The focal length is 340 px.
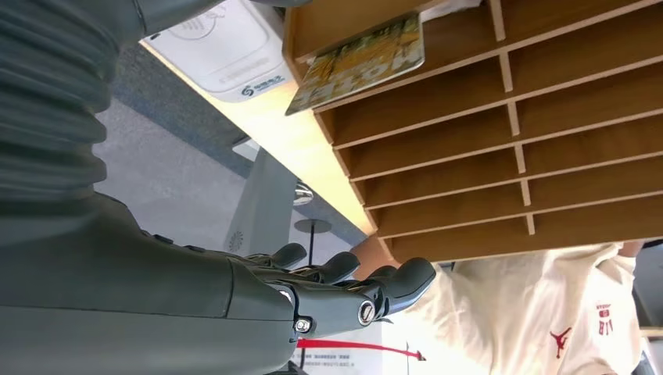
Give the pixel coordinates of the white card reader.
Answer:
[227, 55]

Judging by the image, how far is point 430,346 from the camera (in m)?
0.619

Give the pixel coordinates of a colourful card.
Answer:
[360,60]

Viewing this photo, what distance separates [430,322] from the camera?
23.98 inches

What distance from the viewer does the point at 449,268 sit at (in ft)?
2.368

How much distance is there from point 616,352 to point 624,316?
80 mm

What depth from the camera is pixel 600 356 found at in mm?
626

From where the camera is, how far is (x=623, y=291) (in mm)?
693

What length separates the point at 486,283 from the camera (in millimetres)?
676

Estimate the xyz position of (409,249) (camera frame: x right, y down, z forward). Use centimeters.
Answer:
(6.0, 4.4, 25.7)

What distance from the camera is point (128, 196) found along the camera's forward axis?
6.621ft

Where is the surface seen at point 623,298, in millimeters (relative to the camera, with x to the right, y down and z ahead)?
(606, 219, 689)

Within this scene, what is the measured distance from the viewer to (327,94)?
0.417 ft
